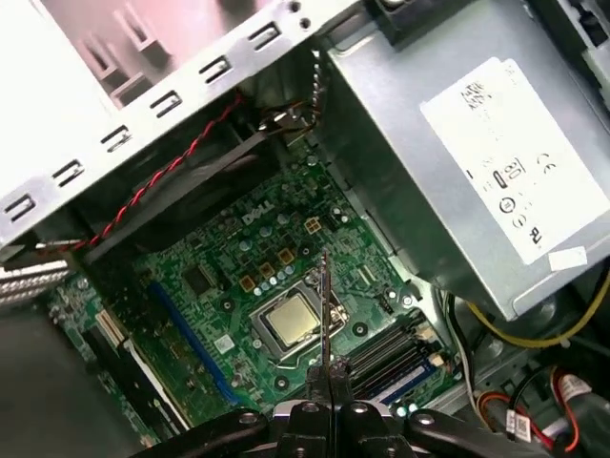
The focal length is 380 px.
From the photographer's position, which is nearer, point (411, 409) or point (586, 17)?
point (586, 17)

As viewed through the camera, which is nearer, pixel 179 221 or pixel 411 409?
pixel 179 221

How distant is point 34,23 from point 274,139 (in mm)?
234

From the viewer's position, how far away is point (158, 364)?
0.232 meters

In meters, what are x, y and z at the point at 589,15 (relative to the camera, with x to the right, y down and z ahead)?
(0.107, -0.082, 0.141)

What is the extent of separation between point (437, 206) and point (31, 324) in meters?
0.295

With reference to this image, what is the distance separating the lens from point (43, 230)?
152 millimetres

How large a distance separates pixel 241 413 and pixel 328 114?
16.4 cm

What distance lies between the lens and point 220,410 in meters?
0.264

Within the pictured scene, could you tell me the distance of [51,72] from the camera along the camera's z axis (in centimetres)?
30.5

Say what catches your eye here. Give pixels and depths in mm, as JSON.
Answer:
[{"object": "motherboard", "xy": [205, 278], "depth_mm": 295}]

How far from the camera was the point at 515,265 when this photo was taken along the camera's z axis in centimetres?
15.4

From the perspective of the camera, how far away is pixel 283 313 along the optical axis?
29.1 cm

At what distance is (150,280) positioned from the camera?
0.964 ft

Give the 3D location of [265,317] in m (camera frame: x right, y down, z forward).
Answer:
(-0.031, 0.065, 0.292)

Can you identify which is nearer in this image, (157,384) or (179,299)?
(157,384)

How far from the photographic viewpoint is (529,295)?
15.4 centimetres

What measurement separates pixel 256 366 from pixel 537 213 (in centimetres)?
22.7
